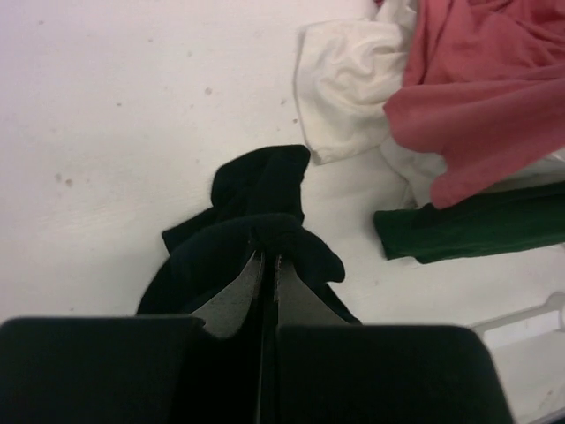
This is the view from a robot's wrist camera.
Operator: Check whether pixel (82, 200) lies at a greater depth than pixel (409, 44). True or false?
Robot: false
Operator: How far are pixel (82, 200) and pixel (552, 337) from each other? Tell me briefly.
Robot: The distance of pixel (82, 200) from pixel (552, 337) is about 0.688 m.
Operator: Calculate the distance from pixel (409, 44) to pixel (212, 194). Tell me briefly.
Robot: The actual distance between pixel (409, 44) and pixel (212, 194) is close to 0.315 m.
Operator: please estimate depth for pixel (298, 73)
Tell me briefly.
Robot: Looking through the camera, pixel (298, 73) is about 0.425 m away.
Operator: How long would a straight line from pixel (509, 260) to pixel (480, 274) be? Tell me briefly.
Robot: The segment joining pixel (509, 260) and pixel (480, 274) has a length of 0.058 m.
